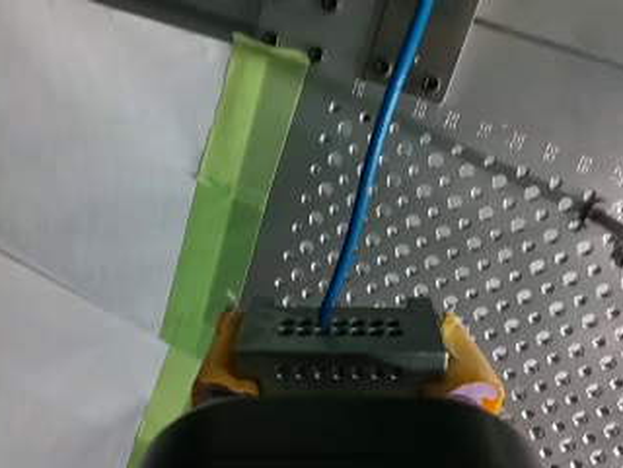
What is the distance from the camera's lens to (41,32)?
41.4 centimetres

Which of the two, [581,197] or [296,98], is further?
[296,98]

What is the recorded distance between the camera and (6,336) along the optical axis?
1.538 ft

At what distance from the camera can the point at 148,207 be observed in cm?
41.4

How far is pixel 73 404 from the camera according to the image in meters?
0.463

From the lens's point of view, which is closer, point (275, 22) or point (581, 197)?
point (581, 197)

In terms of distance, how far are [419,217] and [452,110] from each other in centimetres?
6.8

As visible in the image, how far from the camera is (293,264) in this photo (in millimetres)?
393

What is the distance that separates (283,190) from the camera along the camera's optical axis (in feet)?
1.265

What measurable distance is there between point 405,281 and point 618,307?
12.7cm

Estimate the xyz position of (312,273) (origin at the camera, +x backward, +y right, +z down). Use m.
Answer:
(-0.391, 0.001, 0.027)

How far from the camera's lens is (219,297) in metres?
0.411

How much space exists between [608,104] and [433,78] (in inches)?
3.90

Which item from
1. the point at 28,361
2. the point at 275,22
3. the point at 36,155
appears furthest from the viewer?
the point at 28,361

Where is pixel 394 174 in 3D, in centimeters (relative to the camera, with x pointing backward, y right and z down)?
(-36.6, 5.2, -3.7)

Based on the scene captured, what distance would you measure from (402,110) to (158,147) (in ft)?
0.545

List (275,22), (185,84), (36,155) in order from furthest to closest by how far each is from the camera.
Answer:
1. (36,155)
2. (185,84)
3. (275,22)

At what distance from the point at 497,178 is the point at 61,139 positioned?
29.9cm

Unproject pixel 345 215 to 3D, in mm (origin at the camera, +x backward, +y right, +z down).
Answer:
(-378, 22, -12)

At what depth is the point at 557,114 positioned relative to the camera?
33.7cm

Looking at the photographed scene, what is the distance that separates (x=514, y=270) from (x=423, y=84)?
125 millimetres

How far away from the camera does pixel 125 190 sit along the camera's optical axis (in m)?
0.416

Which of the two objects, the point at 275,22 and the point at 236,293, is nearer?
the point at 275,22
